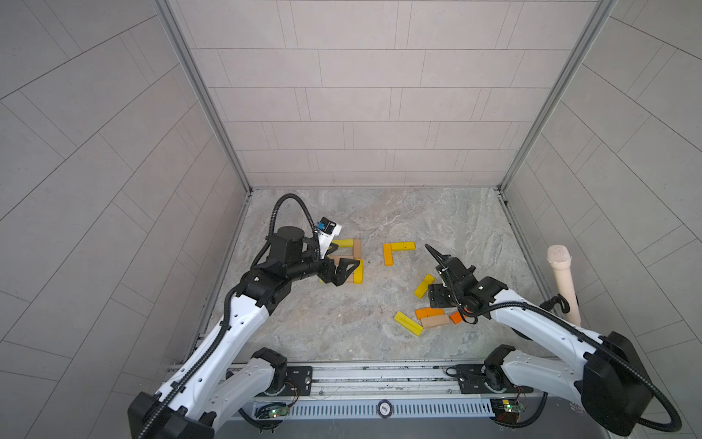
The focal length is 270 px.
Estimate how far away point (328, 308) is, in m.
0.884
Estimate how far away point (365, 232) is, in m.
1.074
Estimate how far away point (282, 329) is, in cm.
84.1
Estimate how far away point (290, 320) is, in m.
0.861
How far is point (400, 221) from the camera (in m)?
1.116
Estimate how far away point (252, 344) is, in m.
0.812
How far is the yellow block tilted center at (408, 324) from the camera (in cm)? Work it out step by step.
Real size ~ 9.3 cm
Opposite edges: (395, 315), (422, 332)
Size in pixels = sqrt((422 - 395)**2 + (332 - 315)**2) = 32 px
Distance from the camera = focal length * real size / size in pixels = 270 * 9.3 / 32 = 78.5 cm
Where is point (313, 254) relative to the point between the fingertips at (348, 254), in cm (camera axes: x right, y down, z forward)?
-7.8, -1.6, -8.6
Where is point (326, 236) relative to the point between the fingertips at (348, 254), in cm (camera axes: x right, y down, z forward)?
-4.6, -5.9, -9.6
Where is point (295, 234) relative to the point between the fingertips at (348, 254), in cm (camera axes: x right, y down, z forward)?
-10.1, -6.9, -16.0
